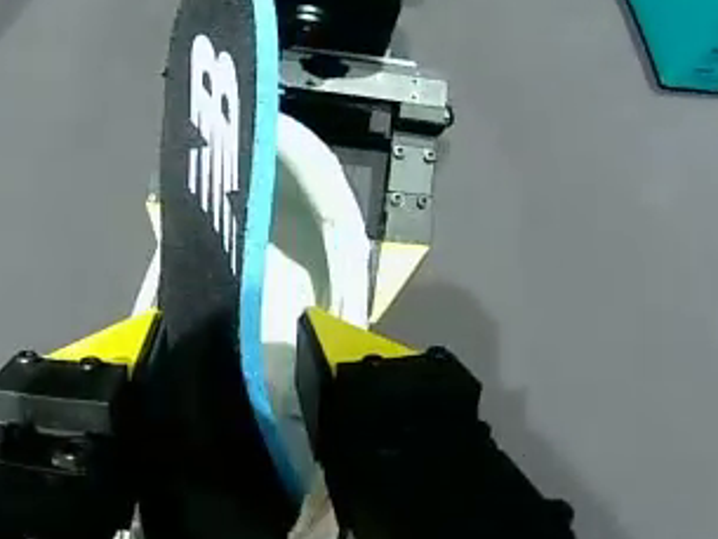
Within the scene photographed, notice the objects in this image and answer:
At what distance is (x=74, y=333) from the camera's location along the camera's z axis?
0.233 m

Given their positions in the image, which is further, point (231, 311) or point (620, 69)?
point (620, 69)

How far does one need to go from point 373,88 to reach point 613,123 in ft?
0.591

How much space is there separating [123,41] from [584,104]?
1.006 feet

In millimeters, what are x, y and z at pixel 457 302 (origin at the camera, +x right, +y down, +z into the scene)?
(51, 18, 253)

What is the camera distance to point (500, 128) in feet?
0.909

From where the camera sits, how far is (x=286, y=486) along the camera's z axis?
10.2 centimetres

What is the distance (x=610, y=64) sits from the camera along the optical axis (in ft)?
0.964

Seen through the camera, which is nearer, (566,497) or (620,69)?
(566,497)

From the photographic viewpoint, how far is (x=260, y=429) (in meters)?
0.099

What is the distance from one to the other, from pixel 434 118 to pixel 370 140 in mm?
69

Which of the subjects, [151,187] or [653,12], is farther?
[653,12]

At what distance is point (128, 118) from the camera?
0.262 meters

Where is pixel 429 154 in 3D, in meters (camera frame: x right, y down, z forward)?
(0.032, -0.049, 0.217)

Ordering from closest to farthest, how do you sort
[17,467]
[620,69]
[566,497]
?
[17,467], [566,497], [620,69]

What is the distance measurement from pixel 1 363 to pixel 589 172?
0.352 metres

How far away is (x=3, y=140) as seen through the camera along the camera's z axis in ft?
0.829

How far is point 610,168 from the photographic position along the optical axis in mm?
276

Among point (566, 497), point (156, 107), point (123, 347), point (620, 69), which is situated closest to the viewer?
point (123, 347)

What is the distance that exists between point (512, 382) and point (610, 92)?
19.1 centimetres

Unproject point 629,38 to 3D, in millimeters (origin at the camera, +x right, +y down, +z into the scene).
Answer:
(210, -145, 301)

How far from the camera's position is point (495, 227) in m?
0.264

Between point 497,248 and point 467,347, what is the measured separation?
0.054 m
